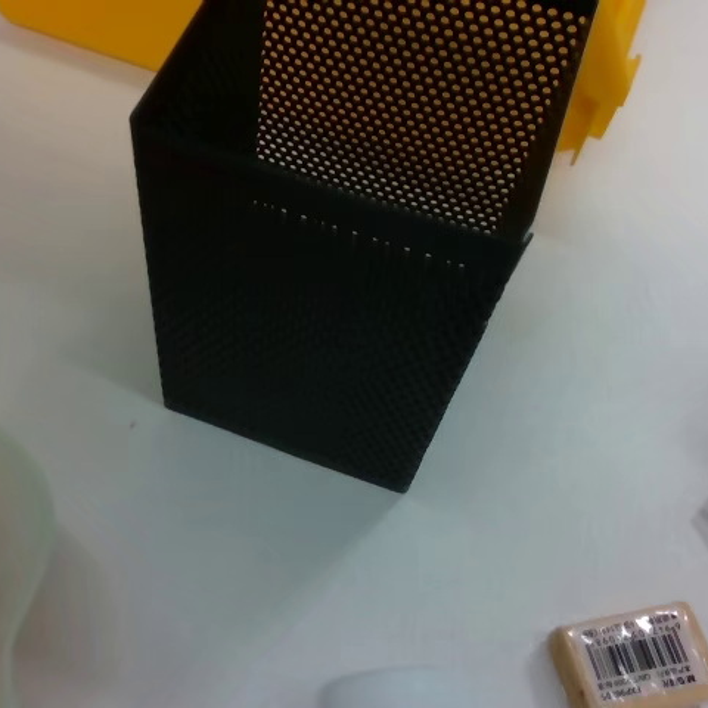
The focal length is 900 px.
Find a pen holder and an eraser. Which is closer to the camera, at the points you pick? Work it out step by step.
Pen holder: at (350, 295), depth ≈ 17.5 cm
Eraser: at (637, 658), depth ≈ 20.8 cm
Comparison: 17.5 < 20.8
Closer: pen holder
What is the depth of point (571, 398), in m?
0.256
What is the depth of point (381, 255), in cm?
16.2
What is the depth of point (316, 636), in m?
0.222
